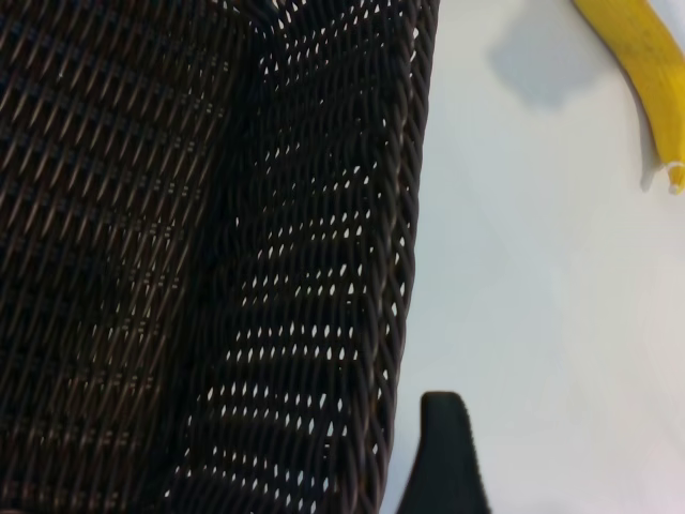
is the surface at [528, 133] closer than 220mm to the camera nope
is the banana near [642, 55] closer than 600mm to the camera yep
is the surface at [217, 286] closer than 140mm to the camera nope
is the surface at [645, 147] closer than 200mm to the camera nope
